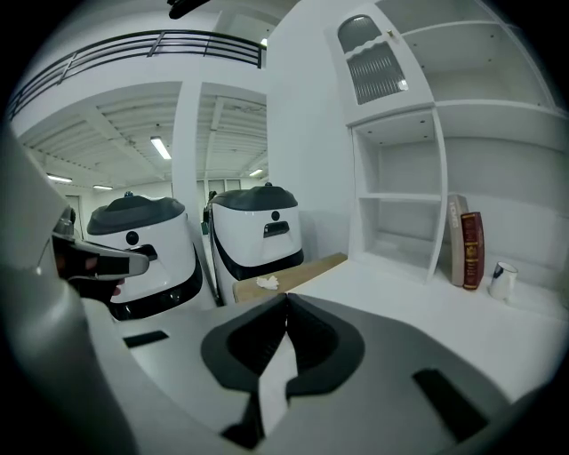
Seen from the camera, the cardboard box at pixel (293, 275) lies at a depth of 567 millimetres.
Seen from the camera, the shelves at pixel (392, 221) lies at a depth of 540 millimetres.
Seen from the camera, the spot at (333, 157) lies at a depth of 767 millimetres.
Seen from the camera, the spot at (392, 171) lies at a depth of 500 millimetres.
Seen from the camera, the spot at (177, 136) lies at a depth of 928 millimetres.
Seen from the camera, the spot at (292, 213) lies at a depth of 829 millimetres.
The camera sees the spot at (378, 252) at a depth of 520 millimetres.
